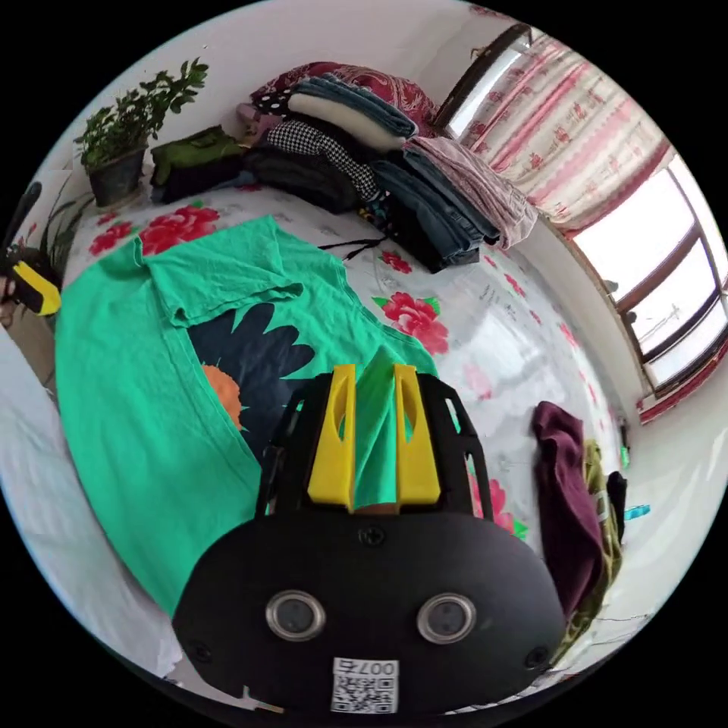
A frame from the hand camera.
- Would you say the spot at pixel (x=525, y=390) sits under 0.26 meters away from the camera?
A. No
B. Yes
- A. No
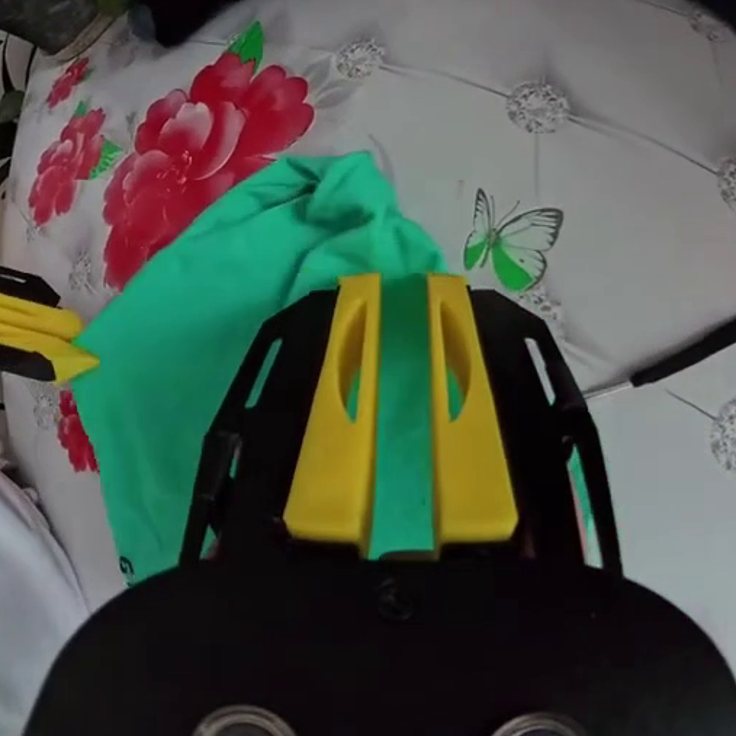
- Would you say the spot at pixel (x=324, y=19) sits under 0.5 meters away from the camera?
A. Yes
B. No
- A. Yes
